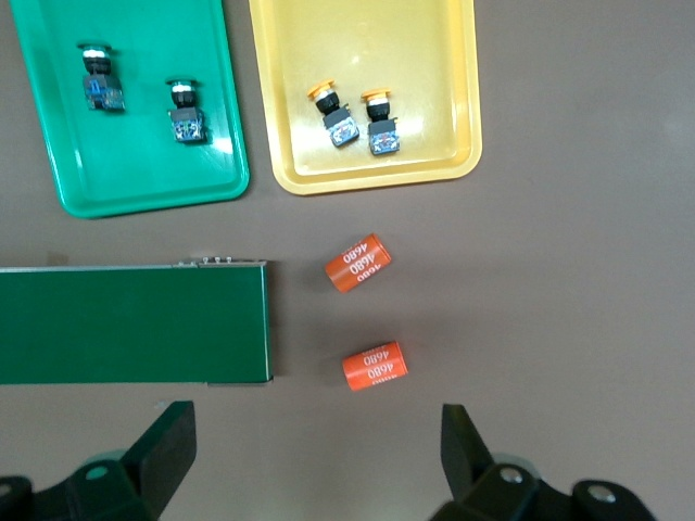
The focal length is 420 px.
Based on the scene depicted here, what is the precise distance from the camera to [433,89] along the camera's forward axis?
0.534m

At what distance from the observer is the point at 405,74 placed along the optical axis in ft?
1.744

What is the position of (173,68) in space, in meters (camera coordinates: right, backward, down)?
(-0.227, -0.535, -0.249)

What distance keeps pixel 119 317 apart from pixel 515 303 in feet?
1.705

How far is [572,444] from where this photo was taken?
615 millimetres

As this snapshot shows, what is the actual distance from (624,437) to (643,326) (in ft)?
0.563

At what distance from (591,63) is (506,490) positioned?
0.590 meters

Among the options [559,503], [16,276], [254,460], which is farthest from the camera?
[254,460]

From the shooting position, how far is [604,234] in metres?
0.563

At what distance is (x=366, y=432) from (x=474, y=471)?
54.1cm

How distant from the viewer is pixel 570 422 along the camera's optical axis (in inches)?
23.98

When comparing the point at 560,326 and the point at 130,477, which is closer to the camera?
the point at 130,477

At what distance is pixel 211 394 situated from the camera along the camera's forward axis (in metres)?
0.611

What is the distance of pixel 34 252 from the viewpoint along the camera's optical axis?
0.578 m

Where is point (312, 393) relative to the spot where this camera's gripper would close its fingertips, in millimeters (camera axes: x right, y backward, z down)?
(-44, -445, 131)

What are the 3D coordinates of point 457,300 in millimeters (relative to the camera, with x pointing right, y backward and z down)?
(149, -582, 52)

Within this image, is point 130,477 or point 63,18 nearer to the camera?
point 130,477

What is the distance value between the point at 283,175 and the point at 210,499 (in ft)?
1.658

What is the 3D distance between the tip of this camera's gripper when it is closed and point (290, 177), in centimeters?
41.4

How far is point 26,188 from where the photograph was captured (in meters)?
0.564

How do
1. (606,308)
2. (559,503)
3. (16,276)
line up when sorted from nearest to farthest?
(559,503), (16,276), (606,308)

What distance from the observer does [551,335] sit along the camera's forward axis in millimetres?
587

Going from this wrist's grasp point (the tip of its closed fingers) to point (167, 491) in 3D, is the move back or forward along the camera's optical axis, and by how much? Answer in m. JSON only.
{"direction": "back", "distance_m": 0.037}

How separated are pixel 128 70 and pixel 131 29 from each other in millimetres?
49

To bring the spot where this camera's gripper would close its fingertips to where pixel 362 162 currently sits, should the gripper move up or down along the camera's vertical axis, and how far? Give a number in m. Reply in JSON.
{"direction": "up", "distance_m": 0.191}

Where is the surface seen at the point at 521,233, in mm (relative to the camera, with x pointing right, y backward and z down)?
(231, -564, -38)
